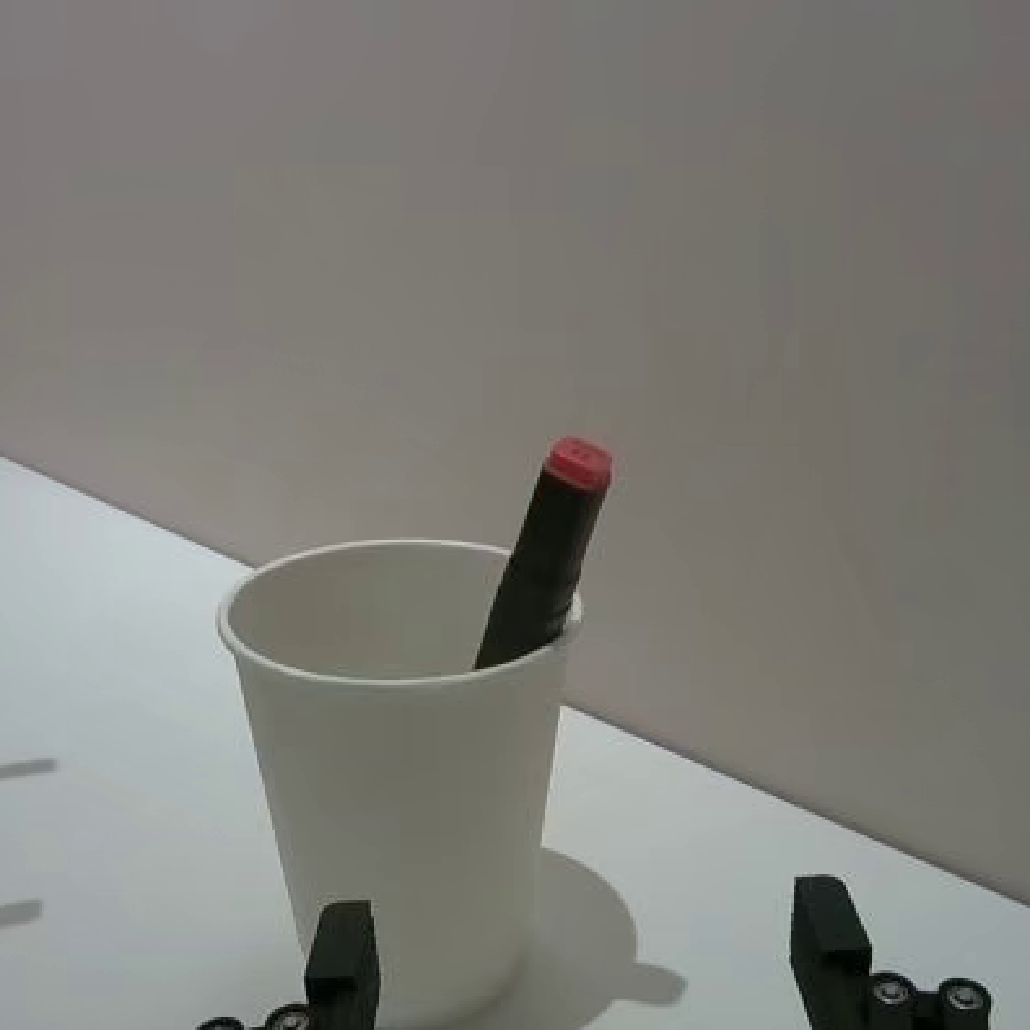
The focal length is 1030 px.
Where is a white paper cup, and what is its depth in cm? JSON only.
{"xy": [403, 777], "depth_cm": 22.6}
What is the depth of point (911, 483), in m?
0.295
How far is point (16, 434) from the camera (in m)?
0.715
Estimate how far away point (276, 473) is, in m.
0.524
